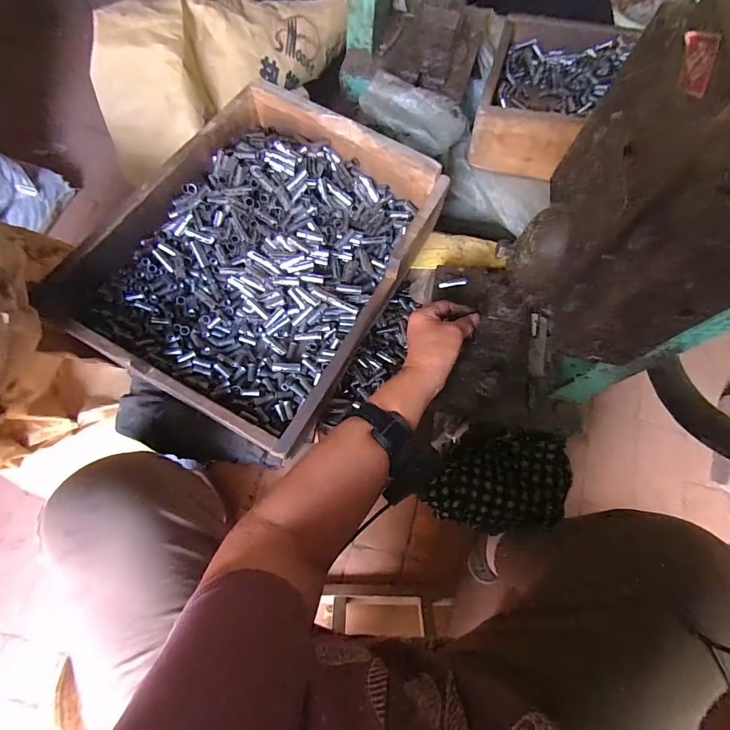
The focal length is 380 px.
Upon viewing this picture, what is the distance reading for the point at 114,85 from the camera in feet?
2.151

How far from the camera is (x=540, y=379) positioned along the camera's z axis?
495 millimetres

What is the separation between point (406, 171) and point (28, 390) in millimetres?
529

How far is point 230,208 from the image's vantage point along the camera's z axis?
1.765ft

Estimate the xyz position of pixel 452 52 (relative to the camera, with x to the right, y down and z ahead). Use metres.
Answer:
(0.152, -0.540, 0.648)

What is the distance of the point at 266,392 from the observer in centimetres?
48.5

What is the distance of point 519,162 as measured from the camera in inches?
23.72

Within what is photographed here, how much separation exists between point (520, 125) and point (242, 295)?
0.482m

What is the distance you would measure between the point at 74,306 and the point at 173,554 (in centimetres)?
31.9

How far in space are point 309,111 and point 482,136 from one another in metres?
0.273

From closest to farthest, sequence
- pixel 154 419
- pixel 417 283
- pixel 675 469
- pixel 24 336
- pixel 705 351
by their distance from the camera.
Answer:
pixel 24 336, pixel 154 419, pixel 417 283, pixel 675 469, pixel 705 351

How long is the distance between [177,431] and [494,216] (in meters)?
0.623

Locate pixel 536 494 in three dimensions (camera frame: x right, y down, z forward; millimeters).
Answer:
(223, 169, 488)

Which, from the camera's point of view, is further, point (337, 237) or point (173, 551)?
point (337, 237)

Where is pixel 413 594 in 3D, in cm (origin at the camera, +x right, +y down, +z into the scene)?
(9.7, 45.3, 74.1)

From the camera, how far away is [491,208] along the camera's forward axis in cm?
65.3

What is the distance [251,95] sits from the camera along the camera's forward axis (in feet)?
1.811

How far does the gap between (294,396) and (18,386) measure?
0.943 feet

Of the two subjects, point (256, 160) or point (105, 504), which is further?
point (256, 160)

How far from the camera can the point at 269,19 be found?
29.70 inches

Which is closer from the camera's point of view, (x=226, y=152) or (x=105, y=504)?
(x=105, y=504)

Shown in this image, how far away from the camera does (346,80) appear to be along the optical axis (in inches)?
25.63

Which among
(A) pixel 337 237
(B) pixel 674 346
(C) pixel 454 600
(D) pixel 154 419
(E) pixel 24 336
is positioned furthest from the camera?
(C) pixel 454 600
